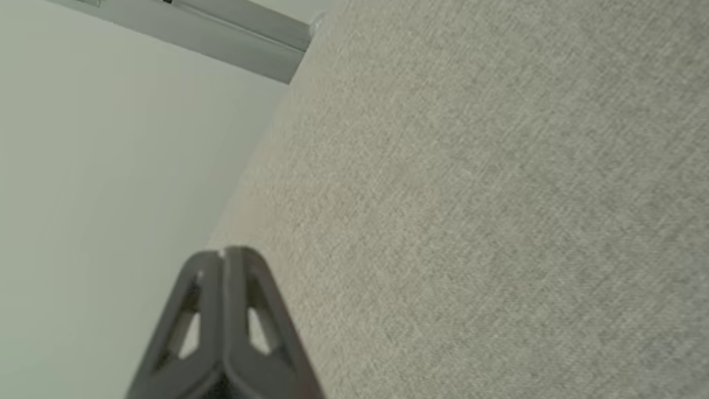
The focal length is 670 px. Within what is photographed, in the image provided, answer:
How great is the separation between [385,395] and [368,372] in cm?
1.5

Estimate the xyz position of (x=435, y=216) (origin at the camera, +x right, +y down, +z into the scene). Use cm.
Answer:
(2.9, 0.6, 27.1)

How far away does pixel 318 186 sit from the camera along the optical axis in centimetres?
35.9

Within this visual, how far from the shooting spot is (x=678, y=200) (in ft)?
0.629

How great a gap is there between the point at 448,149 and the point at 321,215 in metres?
0.093

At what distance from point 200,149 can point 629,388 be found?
2.128ft

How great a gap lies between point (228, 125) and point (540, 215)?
0.588m

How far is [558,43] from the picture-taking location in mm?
246

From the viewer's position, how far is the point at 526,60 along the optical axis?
255 mm

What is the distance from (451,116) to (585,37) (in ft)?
0.200

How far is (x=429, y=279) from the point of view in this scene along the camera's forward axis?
0.860 ft

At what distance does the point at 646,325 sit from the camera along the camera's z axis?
18.8 cm

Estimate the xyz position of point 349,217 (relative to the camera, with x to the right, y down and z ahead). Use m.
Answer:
(-0.003, 0.009, 0.325)

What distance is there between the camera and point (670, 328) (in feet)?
0.601

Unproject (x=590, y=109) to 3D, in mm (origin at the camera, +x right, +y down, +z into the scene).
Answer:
(70, -27, 225)

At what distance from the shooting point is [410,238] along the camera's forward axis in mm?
279

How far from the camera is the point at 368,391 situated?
27.0 centimetres

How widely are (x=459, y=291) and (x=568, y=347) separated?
49 millimetres
